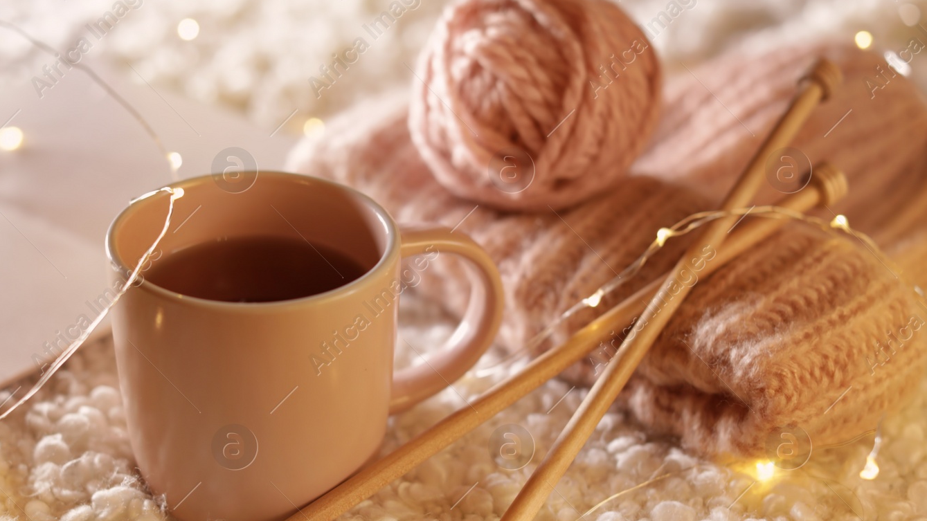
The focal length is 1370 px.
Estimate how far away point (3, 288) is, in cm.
50.5
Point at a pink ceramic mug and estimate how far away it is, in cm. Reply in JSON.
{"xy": [276, 357], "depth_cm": 37.7}
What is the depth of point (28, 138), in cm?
59.4
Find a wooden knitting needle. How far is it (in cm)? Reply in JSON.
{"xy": [518, 386], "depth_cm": 44.2}
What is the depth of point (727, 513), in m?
0.425
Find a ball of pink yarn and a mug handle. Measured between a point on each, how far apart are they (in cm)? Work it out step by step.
Ball of pink yarn: pixel (533, 96), depth ≈ 47.8 cm
Mug handle: pixel (469, 326), depth ≈ 44.9 cm
Difference across the image ≈ 8.4 cm
Depth difference = 47.8 - 44.9 = 2.9 cm
Total distance = sqrt(difference across the image^2 + depth difference^2) = sqrt(8.4^2 + 2.9^2) = 8.9 cm
